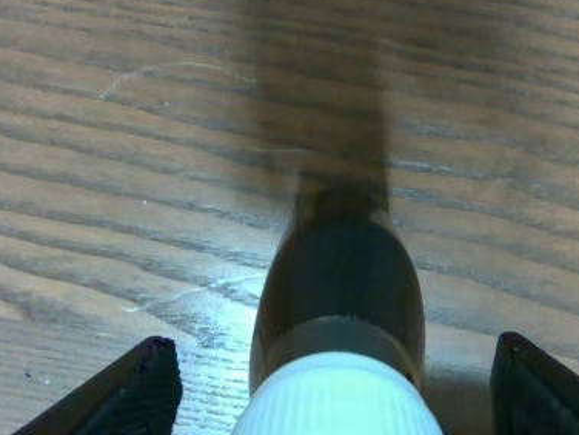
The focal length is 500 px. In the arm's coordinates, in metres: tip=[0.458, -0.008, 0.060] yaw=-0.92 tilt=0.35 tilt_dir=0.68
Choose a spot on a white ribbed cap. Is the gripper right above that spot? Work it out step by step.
White ribbed cap: at (338, 408)
Spot straight below the gripper: (320, 263)
Error right in the picture ≈ 0.003 m
Error up in the picture ≈ 0.012 m (as if seen from straight overhead; perspective puts the point's pixel below the landing spot)
Picture right, in the arm's axes = (cos(yaw), sin(yaw)) = (cos(-0.92), sin(-0.92)) = (0.606, -0.796)
Picture up, in the arm's axes = (-sin(yaw), cos(yaw)) = (0.796, 0.606)
Move = error right × picture right + error up × picture up = 0.003 × (0.606, -0.796) + 0.012 × (0.796, 0.606) = (0.011, 0.005) m
Target = tip + move = (0.458, -0.008) + (0.011, 0.005) = (0.469, -0.003) m
Length of the move = √(0.011² + 0.005²) = 0.012 m
Lined up (within 0.02 m)? 0.012 < 0.02, so yes
